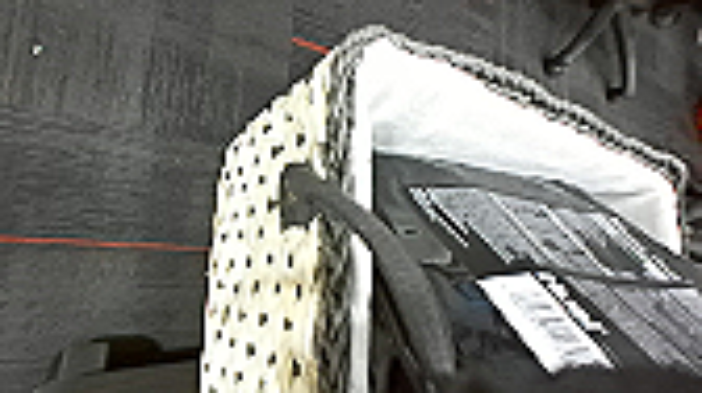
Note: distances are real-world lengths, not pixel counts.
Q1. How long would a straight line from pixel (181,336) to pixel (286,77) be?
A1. 53.0 cm

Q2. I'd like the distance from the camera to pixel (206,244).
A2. 67.2 cm

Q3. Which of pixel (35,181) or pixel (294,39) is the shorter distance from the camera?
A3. pixel (35,181)

